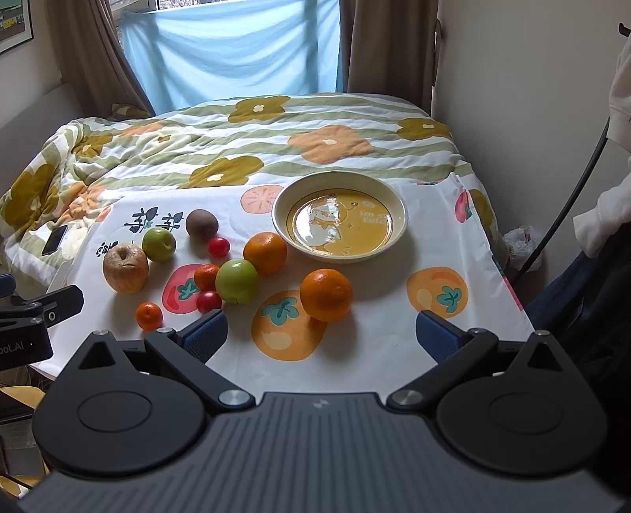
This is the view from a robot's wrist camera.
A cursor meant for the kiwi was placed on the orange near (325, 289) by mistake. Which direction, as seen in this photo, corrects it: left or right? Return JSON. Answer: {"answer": "left"}
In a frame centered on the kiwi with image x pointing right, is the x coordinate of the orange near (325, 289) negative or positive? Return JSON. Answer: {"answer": "positive"}
